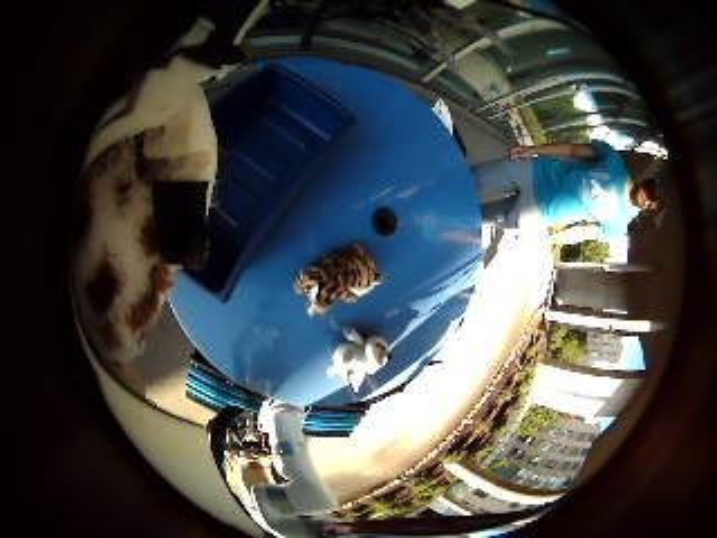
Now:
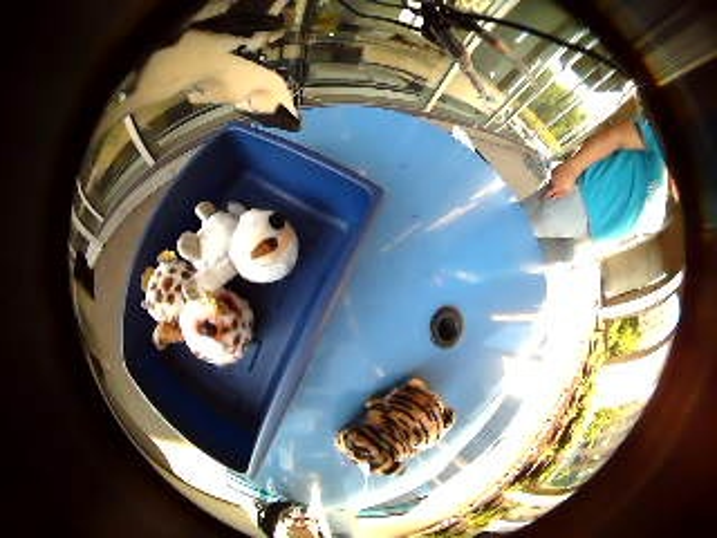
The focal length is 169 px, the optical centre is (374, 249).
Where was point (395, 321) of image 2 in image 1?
[348, 204]
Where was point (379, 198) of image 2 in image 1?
[352, 124]
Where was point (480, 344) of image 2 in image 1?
[409, 247]
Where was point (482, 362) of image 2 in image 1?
[410, 263]
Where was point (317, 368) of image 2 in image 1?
[291, 223]
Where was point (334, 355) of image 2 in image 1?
[305, 215]
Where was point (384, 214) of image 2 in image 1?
[354, 139]
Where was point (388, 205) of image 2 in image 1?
[358, 135]
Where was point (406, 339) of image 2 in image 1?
[353, 219]
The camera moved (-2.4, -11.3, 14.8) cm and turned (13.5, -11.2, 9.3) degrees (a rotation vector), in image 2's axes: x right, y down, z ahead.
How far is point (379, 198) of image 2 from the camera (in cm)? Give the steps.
Match in image 1: (352, 124)
Lens distortion: too large to triangulate
Estimated depth ≈ 17.1 cm
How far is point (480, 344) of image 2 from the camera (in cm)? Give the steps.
Match in image 1: (409, 247)
Lens distortion: too large to triangulate
Estimated depth ≈ 27.5 cm
